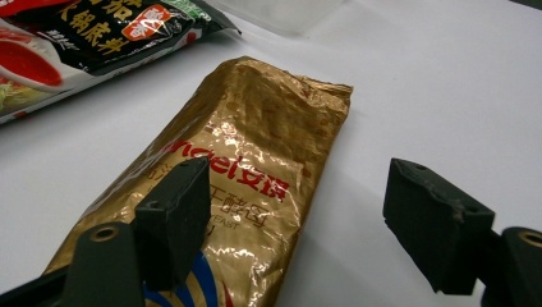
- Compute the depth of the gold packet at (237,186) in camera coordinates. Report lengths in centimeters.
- 11.8 cm.
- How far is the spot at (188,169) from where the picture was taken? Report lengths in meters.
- 0.083 m.
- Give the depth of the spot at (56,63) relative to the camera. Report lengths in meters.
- 0.157 m.
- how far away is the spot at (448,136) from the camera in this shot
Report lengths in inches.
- 7.1 in.
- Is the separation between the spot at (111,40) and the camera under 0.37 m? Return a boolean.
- True
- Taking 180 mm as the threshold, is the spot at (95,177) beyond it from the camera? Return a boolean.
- False
